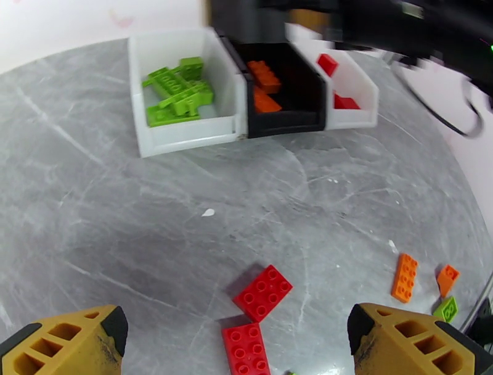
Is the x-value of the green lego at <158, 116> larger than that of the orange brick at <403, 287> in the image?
No
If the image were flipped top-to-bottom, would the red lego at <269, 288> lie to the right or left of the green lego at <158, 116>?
Right
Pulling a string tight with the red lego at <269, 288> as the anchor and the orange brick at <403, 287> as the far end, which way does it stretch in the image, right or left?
Right
